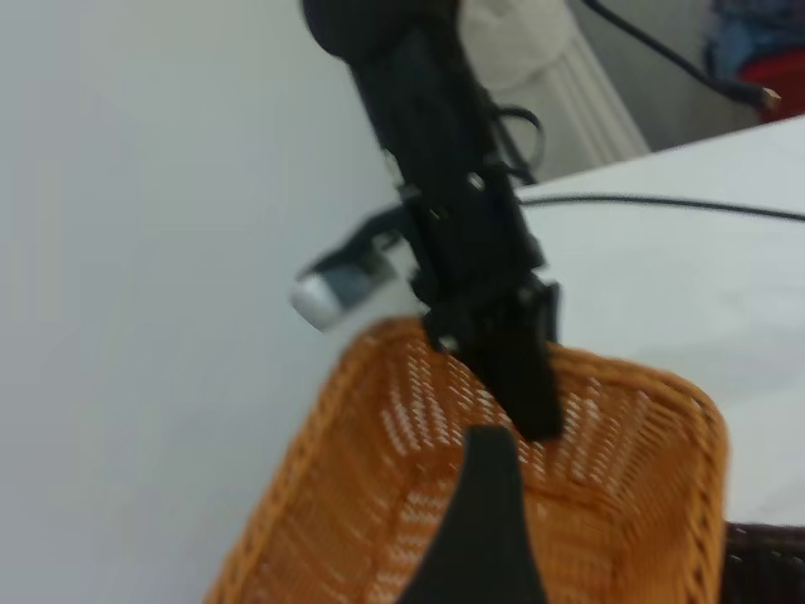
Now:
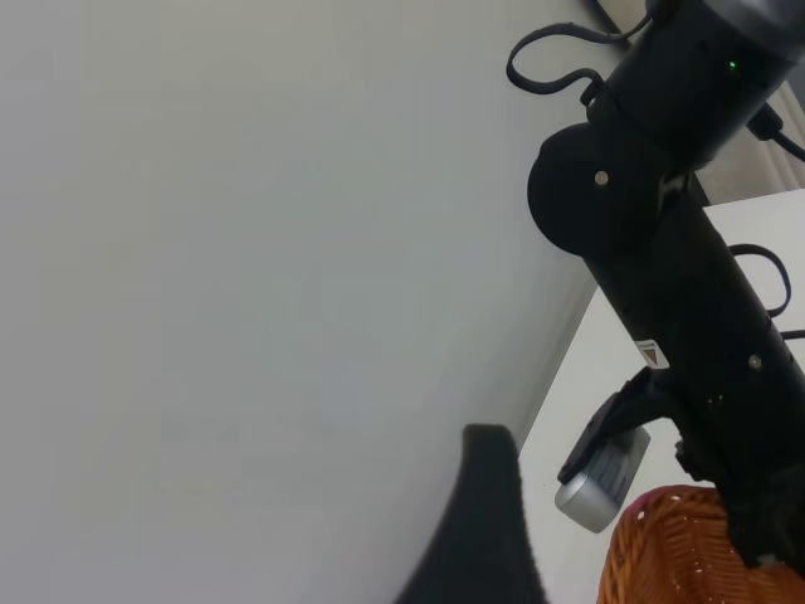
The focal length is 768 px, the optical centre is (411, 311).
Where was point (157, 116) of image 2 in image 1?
out of view
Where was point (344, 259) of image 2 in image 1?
[157, 262]
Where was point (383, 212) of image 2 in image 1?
[197, 209]
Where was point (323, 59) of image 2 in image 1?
[117, 48]
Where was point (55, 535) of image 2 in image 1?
out of view
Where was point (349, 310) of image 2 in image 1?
[166, 315]
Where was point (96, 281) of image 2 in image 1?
out of view
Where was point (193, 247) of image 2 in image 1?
out of view
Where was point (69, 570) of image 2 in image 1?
out of view
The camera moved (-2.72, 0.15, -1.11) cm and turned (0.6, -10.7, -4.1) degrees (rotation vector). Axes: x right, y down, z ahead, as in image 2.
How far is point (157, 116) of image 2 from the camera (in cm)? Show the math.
Match in image 1: out of view, so can't triangulate
Estimated depth ≈ 62.0 cm
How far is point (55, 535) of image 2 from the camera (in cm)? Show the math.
Match in image 1: out of view, so can't triangulate
Estimated depth ≈ 56.8 cm
